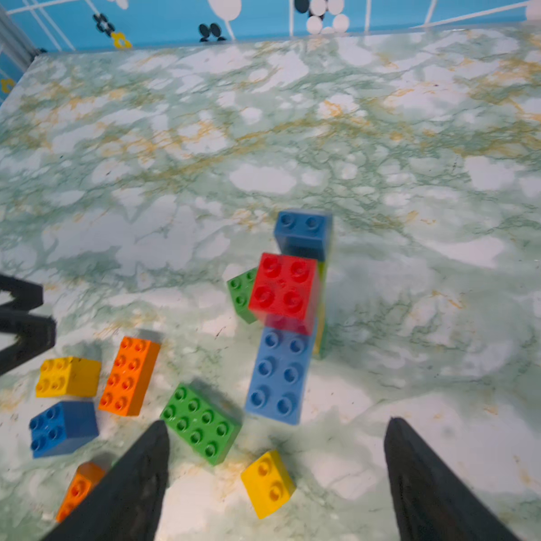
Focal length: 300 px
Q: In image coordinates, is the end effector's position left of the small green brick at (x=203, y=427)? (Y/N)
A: N
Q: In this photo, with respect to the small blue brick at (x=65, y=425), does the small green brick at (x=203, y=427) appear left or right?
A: right
